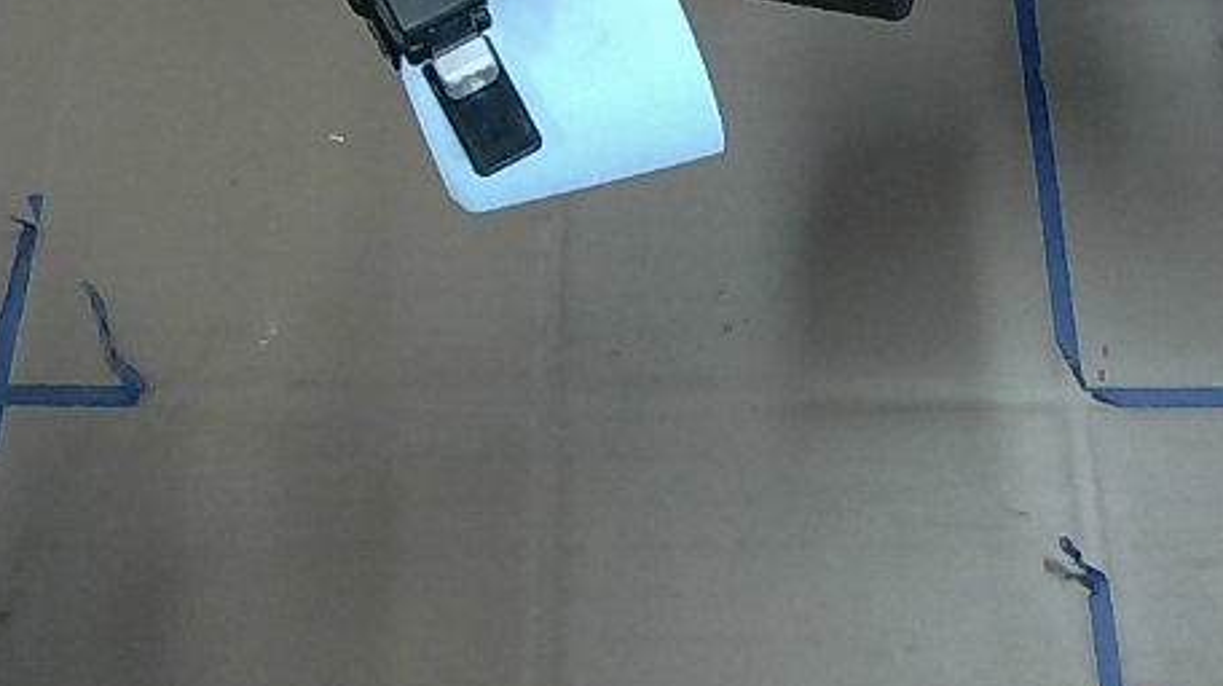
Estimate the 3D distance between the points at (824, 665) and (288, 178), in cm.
34.2
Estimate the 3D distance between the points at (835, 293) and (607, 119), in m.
0.342
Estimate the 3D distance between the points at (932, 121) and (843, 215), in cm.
7.2
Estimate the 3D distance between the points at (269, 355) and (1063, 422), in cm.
36.7
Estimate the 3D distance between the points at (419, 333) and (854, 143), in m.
0.233
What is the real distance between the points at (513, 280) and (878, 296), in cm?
17.3
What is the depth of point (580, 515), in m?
0.827
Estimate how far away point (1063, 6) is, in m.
0.977
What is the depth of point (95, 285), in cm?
86.8
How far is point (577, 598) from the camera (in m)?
0.805
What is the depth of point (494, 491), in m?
0.828
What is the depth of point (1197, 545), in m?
0.833
